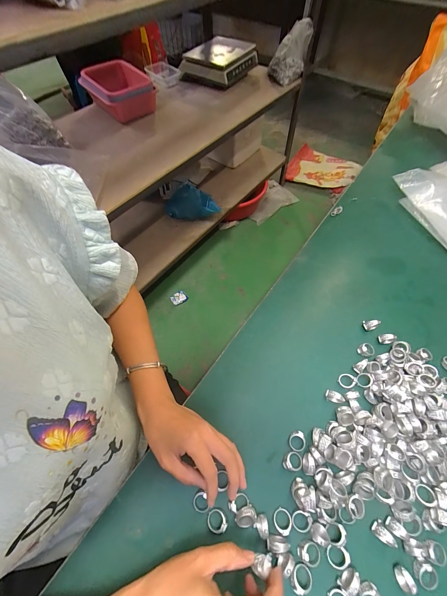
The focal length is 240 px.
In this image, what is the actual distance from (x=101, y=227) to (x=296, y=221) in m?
1.449

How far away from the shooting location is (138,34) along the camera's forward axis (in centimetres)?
190.1

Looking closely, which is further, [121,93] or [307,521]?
[121,93]

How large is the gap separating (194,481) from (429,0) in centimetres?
234.2

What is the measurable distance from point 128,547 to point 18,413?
0.225 meters

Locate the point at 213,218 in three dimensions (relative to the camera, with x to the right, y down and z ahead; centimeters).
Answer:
(-5.0, -40.5, 124.3)

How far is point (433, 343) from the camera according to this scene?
15.49 inches

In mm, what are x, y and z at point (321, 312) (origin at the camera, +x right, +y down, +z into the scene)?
(171, 25, 428)

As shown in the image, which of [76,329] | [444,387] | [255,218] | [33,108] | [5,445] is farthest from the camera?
[255,218]

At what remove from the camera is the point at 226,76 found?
1.075m

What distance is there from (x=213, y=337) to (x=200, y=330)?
0.220 feet

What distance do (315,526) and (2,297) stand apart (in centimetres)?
38.1

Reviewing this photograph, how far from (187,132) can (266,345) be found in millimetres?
1065

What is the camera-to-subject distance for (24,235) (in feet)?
0.605

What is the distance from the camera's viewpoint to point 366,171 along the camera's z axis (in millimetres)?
596

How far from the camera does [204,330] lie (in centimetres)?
112.0

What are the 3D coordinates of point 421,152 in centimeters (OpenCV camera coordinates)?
(53.3, -39.1, 65.7)

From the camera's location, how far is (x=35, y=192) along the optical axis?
0.195m

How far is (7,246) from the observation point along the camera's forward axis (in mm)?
170

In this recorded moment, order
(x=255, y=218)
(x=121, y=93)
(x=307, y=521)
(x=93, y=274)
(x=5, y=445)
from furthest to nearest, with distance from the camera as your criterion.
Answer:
(x=255, y=218), (x=121, y=93), (x=307, y=521), (x=93, y=274), (x=5, y=445)

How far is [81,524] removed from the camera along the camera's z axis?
1.045 feet

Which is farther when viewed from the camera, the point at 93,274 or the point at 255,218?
the point at 255,218

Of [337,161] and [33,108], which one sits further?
[337,161]
